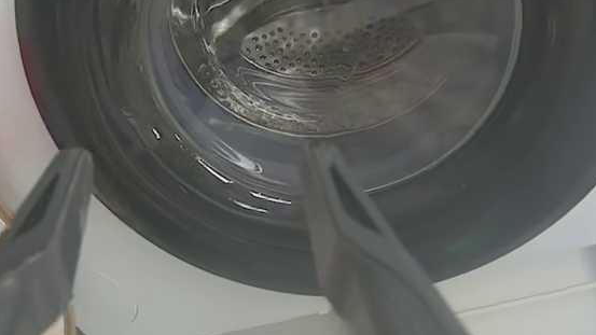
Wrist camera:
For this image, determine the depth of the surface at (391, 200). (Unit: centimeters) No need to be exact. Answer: About 51 cm.
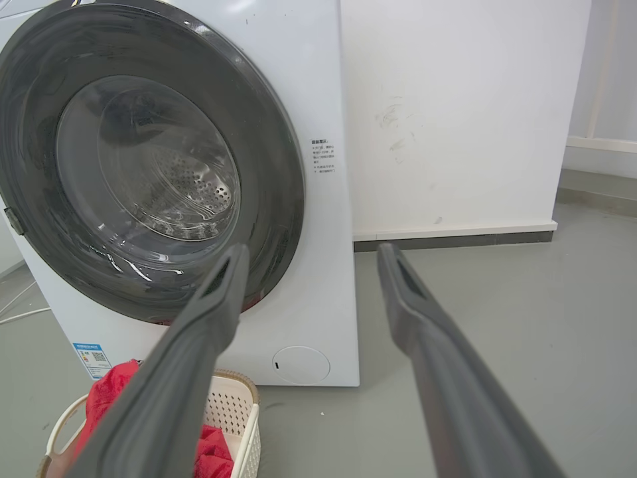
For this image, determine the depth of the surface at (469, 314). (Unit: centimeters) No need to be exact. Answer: About 86 cm.
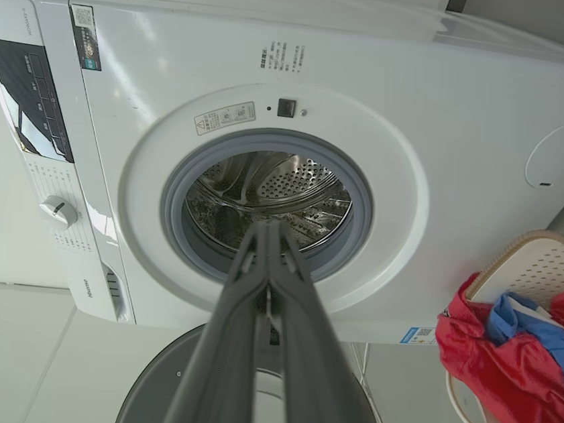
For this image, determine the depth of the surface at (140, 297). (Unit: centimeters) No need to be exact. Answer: About 63 cm.
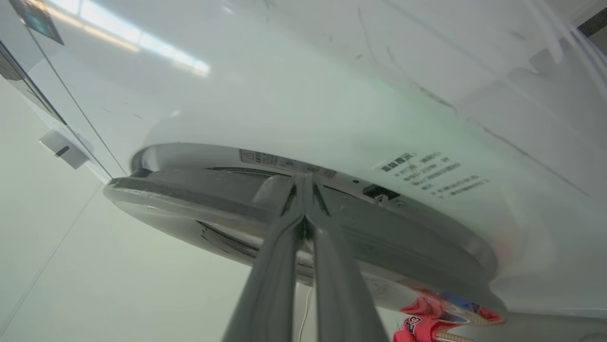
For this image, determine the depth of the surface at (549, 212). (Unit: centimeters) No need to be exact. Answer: About 12 cm.
